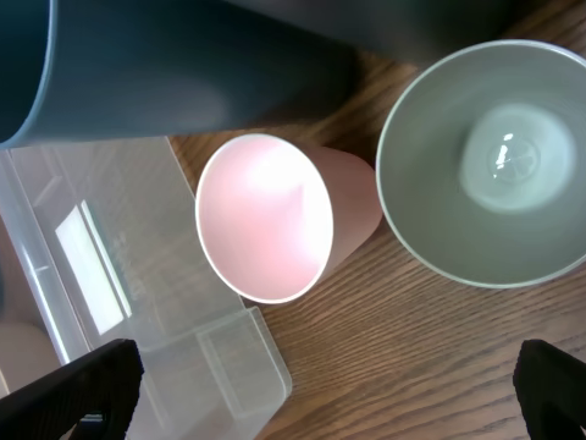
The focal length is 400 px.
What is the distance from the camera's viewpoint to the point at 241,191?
0.665ft

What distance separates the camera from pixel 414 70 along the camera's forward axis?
207 millimetres

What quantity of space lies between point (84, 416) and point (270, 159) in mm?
137

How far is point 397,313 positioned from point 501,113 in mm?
125

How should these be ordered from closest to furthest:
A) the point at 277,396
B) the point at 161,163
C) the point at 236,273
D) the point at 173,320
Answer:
1. the point at 236,273
2. the point at 277,396
3. the point at 161,163
4. the point at 173,320

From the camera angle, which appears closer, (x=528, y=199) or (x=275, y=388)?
(x=528, y=199)

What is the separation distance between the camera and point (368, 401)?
256 mm

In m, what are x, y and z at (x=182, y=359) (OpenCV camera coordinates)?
(-0.097, 0.124, 0.358)

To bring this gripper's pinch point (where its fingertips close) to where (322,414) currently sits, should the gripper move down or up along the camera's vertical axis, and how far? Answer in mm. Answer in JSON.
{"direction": "down", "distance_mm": 104}

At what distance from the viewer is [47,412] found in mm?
69

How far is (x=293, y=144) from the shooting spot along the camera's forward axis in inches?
6.33

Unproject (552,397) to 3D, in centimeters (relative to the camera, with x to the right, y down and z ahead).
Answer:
(5.3, 3.6, 7.7)

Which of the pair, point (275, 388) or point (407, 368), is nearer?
point (407, 368)

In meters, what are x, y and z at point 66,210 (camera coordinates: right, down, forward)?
(-0.232, -0.010, 0.425)

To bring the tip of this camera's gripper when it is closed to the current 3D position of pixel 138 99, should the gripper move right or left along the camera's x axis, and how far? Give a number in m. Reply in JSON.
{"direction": "left", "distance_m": 0.052}

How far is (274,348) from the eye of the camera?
0.296 metres

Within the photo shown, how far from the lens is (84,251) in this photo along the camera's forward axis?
417mm

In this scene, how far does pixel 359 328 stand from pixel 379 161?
0.146 m

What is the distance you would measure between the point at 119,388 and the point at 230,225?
0.118 m

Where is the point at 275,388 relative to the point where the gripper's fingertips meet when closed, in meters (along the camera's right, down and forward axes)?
(-0.020, 0.092, 0.206)

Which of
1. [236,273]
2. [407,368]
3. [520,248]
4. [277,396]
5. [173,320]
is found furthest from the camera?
[173,320]

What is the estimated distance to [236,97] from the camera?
15.1 cm

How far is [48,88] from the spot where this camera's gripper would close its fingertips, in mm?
92

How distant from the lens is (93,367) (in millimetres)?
81

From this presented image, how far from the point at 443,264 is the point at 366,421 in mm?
171

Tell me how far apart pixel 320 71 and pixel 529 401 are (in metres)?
0.157
